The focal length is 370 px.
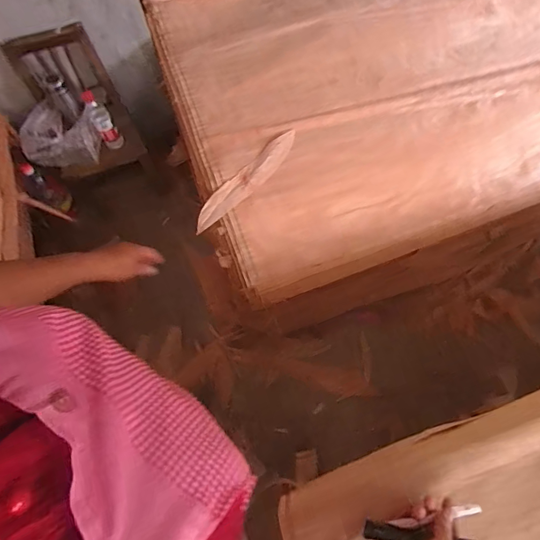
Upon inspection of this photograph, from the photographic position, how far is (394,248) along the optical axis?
1.111m

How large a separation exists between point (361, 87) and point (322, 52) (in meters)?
0.223

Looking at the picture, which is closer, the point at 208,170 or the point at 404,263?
the point at 208,170

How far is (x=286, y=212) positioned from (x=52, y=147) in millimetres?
898

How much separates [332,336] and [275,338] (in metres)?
0.216

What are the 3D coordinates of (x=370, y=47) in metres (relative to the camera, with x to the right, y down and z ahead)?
(0.377, -0.826, 1.327)

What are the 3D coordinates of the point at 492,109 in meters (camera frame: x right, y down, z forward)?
(0.765, -0.551, 1.190)

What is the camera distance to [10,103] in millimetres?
1521

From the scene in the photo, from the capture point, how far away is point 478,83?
48.43 inches

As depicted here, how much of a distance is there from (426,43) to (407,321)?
1068 mm

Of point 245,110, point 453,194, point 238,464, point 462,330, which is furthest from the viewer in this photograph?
point 462,330

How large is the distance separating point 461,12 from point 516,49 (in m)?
0.288

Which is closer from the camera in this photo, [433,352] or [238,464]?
[238,464]

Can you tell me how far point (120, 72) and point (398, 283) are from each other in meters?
1.403

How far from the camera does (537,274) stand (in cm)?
150.4

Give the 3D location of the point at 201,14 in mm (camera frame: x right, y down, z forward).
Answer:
(-272, -1045, 1534)

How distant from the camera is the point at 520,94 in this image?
1207 millimetres

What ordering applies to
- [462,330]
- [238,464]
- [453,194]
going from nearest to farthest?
[238,464] → [453,194] → [462,330]

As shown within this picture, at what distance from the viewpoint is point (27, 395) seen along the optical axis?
0.244 meters

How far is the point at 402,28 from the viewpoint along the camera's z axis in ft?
4.487

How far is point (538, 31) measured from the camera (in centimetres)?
134.8

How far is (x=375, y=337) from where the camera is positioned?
4.702 ft

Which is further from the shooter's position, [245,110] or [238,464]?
[245,110]
